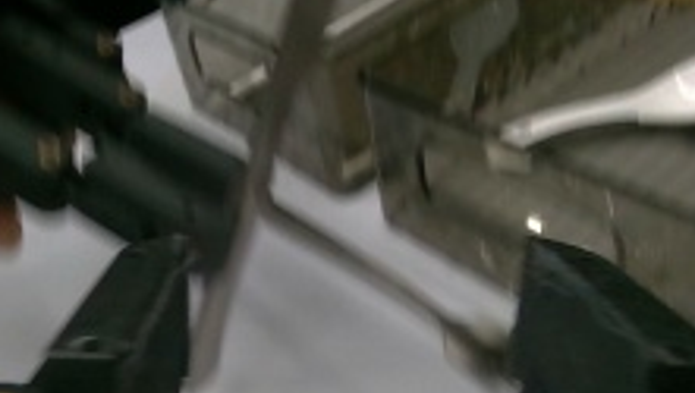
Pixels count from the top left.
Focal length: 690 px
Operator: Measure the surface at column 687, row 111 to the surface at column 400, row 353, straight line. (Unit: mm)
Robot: ~177 millimetres.
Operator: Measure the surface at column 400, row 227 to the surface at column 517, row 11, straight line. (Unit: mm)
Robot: ~121 millimetres.
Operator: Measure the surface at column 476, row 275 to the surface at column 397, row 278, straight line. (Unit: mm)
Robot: ~32 millimetres.
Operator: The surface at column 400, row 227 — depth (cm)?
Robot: ~30.5 centimetres.
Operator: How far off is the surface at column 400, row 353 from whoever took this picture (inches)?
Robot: ~10.1 inches.
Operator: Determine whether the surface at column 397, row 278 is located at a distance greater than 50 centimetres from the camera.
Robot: No.
